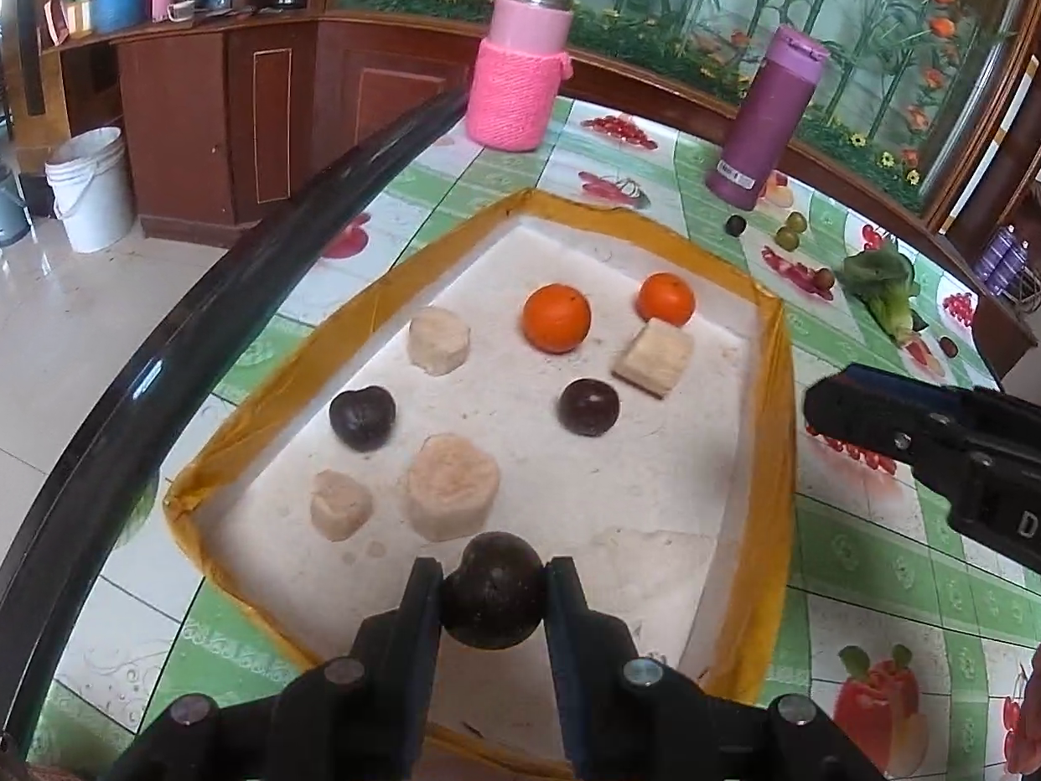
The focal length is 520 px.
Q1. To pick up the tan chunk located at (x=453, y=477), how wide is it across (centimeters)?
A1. 3.0 centimeters.

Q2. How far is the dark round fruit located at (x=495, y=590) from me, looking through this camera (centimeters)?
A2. 10.8 centimeters.

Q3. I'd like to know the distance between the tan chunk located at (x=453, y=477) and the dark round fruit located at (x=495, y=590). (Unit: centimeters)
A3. 6.8 centimeters.

